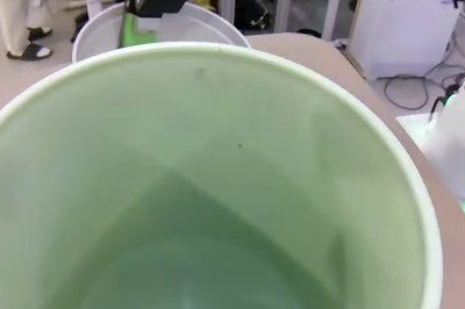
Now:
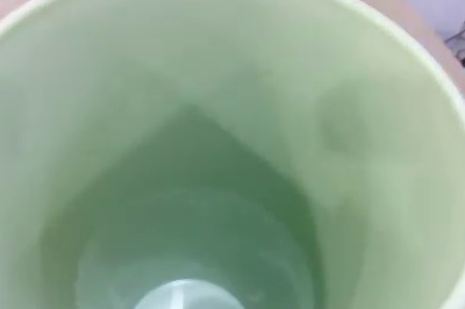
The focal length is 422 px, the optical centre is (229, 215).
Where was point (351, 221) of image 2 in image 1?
out of view
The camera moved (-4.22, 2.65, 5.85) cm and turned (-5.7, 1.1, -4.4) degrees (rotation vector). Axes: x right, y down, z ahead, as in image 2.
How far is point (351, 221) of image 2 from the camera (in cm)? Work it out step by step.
In image 1: out of view, so can't triangulate
Estimated depth ≈ 12.1 cm
